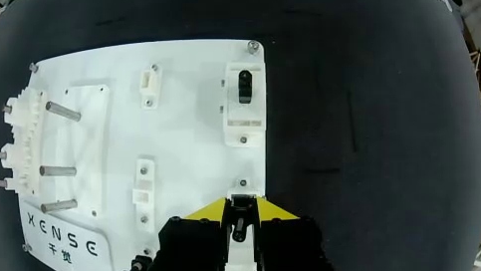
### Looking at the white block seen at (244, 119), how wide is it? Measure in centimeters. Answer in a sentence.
Edge to edge, the white block seen at (244, 119) spans 2.7 centimeters.

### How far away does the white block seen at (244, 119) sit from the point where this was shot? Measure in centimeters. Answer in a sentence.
The z-distance from the camera to the white block seen at (244, 119) is 14.1 centimeters.

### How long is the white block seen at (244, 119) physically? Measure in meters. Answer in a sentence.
Taking its longest dimension, the white block seen at (244, 119) measures about 0.063 meters.

